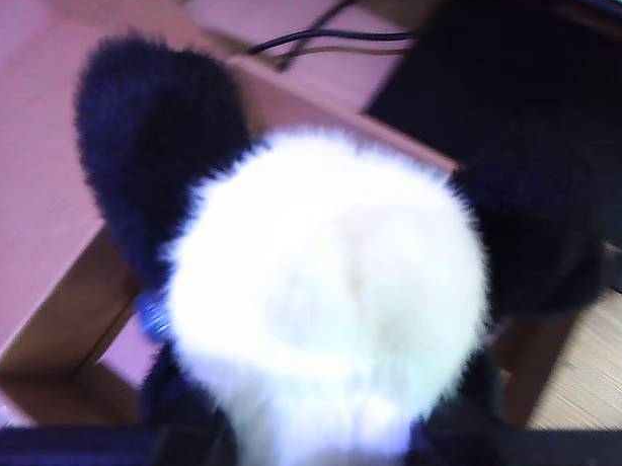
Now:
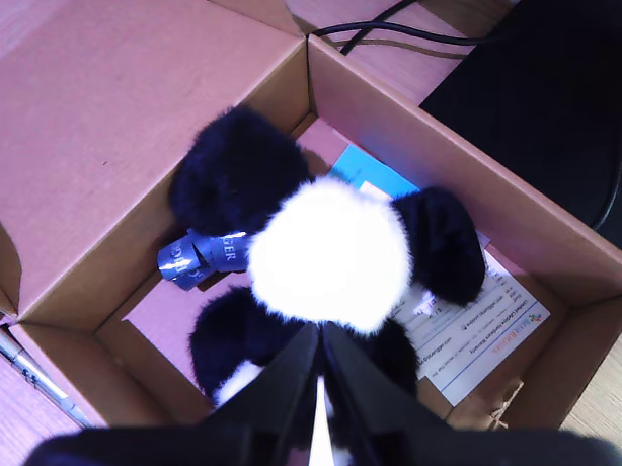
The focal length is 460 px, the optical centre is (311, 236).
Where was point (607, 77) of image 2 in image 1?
[547, 48]
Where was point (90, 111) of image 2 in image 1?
[35, 162]
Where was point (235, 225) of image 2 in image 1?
moved
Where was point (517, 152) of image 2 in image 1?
[467, 136]
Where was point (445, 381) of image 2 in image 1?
hidden
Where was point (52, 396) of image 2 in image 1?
hidden
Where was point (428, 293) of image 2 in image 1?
hidden
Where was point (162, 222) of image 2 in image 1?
[119, 260]
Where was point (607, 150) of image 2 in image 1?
[557, 120]
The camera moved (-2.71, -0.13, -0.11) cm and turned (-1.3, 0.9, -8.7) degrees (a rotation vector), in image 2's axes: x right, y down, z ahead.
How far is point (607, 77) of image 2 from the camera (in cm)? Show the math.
Same point in image 1: (547, 48)
Lens distortion: small
Corrected for the turn = (547, 48) rotated by (1.3, -0.9, 8.7) degrees = (566, 75)
Parallax in x = 566 - 607 = -41 px
Pixels from centre = 566 - 311 = 255 px
Depth = (focal length * move right - pixels from centre * move ahead) / parallax = (460 * (-2.71) - 255 * (-0.11)) / (-41) = (-1246.6 - (-28.05)) / (-41) = -1218.55 / (-41) = 29.7 cm
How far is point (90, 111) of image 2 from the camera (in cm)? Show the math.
Same point in image 1: (35, 162)
Lens distortion: small
Corrected for the turn = (35, 162) rotated by (1.3, -0.9, 8.7) degrees = (39, 108)
Parallax in x = 39 - 90 = -51 px
Pixels from centre = 39 - 311 = -272 px
Depth = (focal length * move right - pixels from centre * move ahead) / parallax = (460 * (-2.71) - (-272) * (-0.11)) / (-51) = (-1246.6 - 29.92) / (-51) = -1276.52 / (-51) = 25.0 cm
